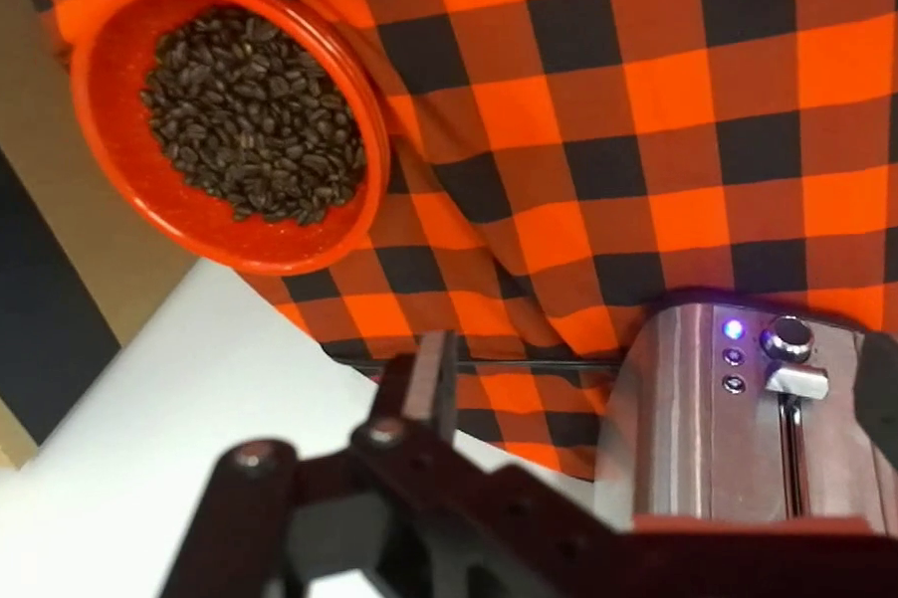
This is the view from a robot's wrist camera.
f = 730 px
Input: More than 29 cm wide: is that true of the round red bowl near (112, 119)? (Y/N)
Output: N
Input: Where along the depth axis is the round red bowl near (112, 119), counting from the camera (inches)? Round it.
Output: I'd say 15 in.
